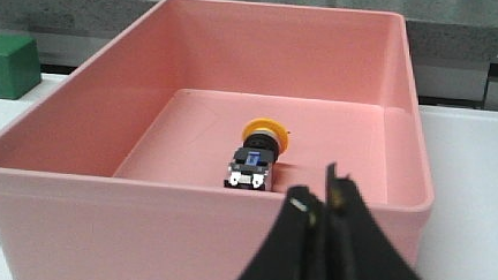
Is the pink bin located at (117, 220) within a radius of 0.45 meters around the gripper fingertips?
=> yes
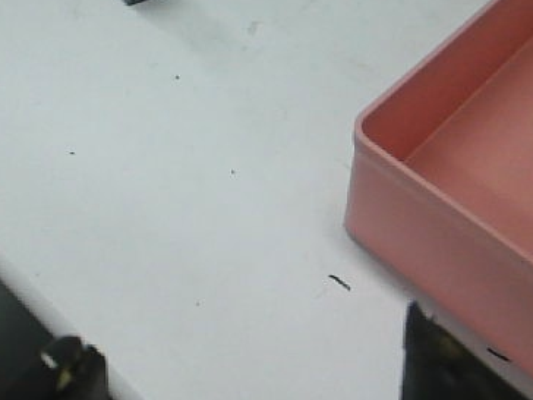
Is the pink bin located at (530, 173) within a radius of 0.9 meters around the gripper fingertips?
=> yes
